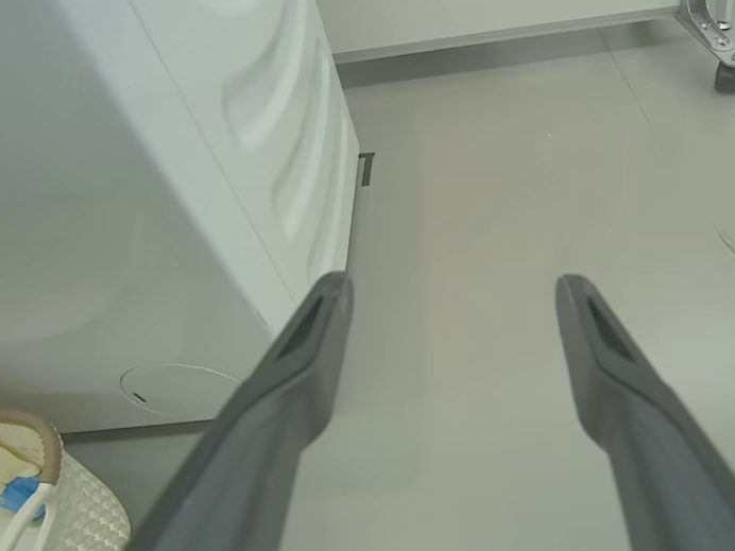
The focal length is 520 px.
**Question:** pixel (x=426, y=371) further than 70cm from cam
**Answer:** no

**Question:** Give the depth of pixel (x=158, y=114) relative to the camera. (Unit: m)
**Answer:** Pixel (x=158, y=114) sits about 0.302m away.

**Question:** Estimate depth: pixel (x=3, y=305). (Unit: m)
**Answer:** 0.404m from the camera.

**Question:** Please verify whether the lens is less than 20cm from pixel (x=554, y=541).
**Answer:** no

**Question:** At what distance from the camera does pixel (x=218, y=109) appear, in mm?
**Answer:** The camera is 370mm from pixel (x=218, y=109).

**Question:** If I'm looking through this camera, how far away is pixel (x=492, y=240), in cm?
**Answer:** 65.7cm, roughly.

